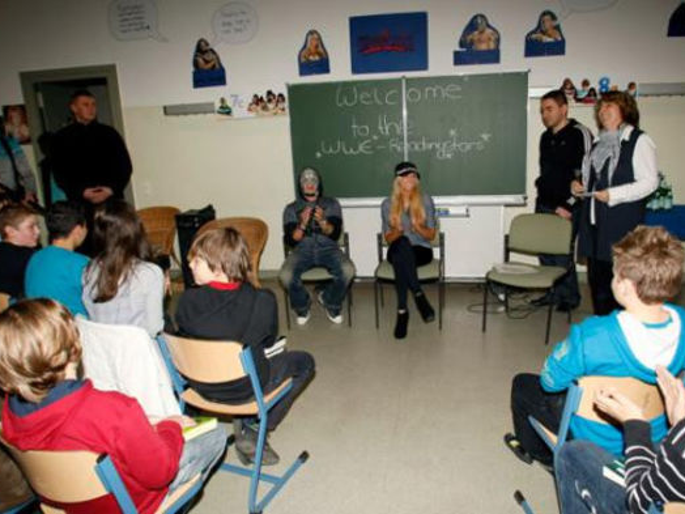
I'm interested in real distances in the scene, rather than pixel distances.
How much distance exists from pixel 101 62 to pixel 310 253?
3.31 meters

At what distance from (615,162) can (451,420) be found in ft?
6.18

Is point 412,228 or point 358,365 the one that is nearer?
point 358,365

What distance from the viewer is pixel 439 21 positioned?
14.0 feet

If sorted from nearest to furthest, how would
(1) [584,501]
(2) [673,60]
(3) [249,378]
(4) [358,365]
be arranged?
(1) [584,501]
(3) [249,378]
(4) [358,365]
(2) [673,60]

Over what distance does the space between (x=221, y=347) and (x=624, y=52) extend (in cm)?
427

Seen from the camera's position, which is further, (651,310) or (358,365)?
(358,365)

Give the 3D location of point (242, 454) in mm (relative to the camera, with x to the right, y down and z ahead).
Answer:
(-474, 949, 2314)

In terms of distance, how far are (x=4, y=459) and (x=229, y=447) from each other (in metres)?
1.08

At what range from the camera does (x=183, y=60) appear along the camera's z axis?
502 cm

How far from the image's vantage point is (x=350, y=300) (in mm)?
4120

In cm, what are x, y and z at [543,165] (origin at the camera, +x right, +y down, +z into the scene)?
(176, -80, 398)

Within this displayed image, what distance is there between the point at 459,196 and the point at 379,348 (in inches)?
73.9

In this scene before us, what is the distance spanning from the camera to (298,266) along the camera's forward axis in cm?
395

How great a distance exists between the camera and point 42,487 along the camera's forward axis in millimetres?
1262

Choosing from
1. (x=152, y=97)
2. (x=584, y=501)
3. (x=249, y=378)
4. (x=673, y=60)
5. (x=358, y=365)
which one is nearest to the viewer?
(x=584, y=501)

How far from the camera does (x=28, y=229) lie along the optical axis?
2589 millimetres

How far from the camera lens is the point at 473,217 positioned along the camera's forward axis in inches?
179

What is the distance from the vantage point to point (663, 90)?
13.0ft

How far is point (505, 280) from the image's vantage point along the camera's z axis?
11.0 ft

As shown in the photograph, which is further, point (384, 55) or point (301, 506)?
point (384, 55)

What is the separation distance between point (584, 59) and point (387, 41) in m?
1.81

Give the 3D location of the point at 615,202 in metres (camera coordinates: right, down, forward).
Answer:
(1.72, -0.35, 2.82)
